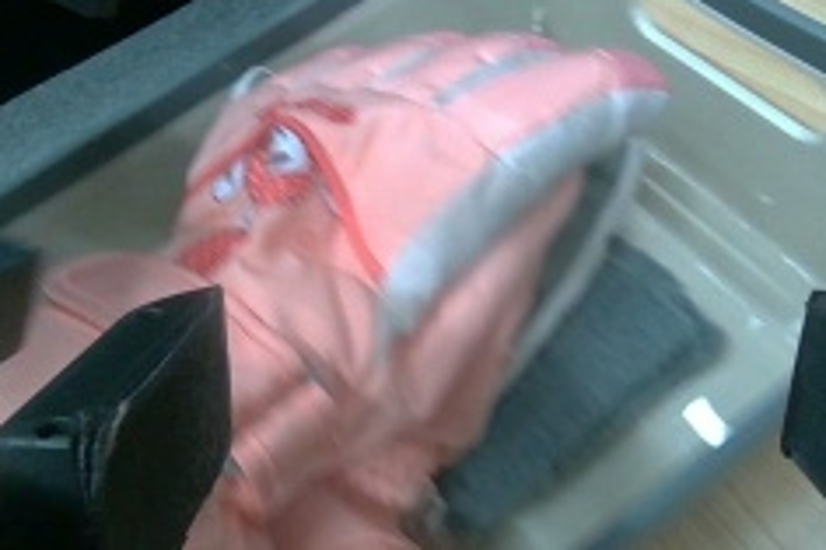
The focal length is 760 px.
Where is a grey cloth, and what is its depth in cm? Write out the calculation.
Pixel: (631, 345)
Endpoints: (500, 523), (673, 285)
Apparent size = sqrt((673 - 500)^2 + (523 - 285)^2) = 294 px
Real size: about 9.4 cm
Distance = focal length * real size / apparent size = 760 * 9.4 / 294 = 24.3 cm
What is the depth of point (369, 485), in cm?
17.4
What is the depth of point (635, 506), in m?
0.149
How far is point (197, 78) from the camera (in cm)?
24.6
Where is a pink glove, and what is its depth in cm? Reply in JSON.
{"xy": [386, 187], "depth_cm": 16.6}
